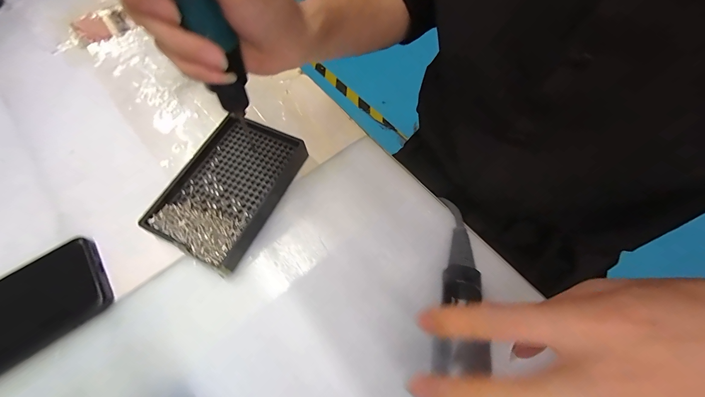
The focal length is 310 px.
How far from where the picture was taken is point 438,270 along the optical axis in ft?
0.830

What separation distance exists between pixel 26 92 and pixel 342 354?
47.2cm

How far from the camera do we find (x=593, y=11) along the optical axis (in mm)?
182

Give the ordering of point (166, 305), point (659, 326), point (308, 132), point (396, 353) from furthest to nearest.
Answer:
1. point (308, 132)
2. point (166, 305)
3. point (396, 353)
4. point (659, 326)

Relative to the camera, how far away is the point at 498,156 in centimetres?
31.7

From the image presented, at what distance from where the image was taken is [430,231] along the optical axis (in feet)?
0.893

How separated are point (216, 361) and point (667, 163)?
36.9 centimetres

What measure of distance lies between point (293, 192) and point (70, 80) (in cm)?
33.0

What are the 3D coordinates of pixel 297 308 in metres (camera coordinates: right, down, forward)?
(-0.046, 0.092, 0.255)

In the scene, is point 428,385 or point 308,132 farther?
point 308,132

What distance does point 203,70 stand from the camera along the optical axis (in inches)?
7.16

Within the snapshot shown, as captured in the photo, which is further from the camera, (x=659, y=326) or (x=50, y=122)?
(x=50, y=122)

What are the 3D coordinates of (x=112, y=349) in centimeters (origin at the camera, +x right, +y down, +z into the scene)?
(-18.9, 11.8, 24.0)

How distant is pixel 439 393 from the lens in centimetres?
14.7

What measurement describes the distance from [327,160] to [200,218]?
5.10 inches

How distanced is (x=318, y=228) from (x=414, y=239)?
3.43 inches

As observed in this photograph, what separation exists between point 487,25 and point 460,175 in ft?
0.502

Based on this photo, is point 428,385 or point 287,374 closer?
point 428,385

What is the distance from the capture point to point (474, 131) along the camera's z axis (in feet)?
1.062

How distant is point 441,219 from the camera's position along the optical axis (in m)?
0.276

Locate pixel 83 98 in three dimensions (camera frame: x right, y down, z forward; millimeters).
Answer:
(-318, -119, 361)

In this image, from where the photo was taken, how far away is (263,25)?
17.8 centimetres

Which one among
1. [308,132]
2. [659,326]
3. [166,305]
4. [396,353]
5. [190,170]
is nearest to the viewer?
[659,326]
